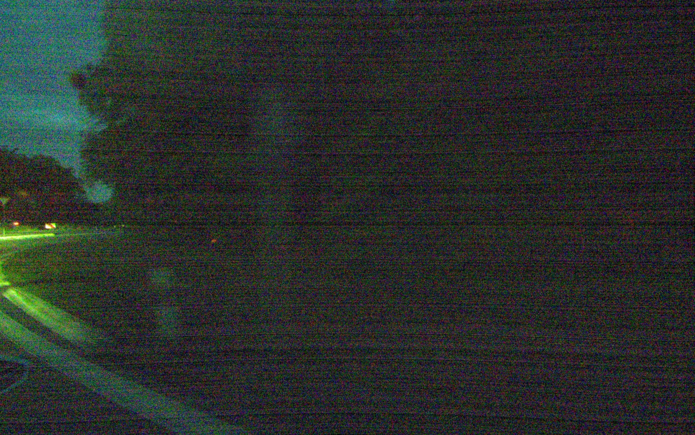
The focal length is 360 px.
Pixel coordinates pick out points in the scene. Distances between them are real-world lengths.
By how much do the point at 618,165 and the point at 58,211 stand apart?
79.2 metres

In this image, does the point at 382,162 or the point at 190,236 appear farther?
the point at 190,236

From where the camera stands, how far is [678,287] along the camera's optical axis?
4.77 m

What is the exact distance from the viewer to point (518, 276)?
5.72 meters

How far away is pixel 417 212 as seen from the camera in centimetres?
666

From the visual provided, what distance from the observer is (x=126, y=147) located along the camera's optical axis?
1320 centimetres

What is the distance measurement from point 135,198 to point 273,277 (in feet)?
34.3

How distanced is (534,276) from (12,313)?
8.87 meters

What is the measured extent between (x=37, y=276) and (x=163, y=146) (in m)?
5.08

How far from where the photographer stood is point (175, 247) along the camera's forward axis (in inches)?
519

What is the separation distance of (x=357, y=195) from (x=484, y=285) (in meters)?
3.10

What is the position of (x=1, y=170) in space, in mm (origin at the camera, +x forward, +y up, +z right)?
(53672, 7721, -52243)

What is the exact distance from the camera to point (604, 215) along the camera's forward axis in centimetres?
518

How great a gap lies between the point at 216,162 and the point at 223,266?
8.97 ft

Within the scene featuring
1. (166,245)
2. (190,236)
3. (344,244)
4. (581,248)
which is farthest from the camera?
(166,245)

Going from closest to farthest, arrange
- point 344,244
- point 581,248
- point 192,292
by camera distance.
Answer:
point 581,248
point 344,244
point 192,292

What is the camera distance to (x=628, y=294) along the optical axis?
4.76 m

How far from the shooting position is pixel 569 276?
17.9ft

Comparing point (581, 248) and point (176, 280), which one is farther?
point (176, 280)

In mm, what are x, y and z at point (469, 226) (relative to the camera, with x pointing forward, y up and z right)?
(6253, -44, 2140)

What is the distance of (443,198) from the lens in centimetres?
661

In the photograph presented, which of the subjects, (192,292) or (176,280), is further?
(176,280)

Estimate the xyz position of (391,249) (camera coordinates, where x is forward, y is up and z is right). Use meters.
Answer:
(6.66, -0.45, 0.81)
